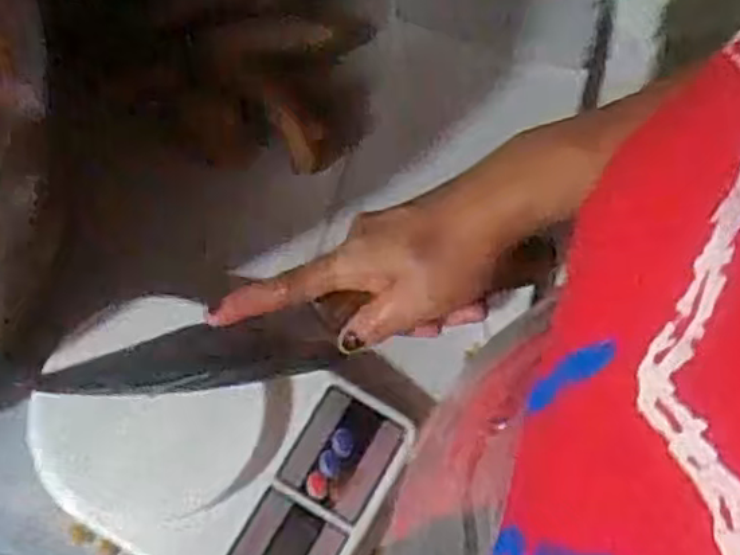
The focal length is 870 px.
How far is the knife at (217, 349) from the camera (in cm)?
45.5
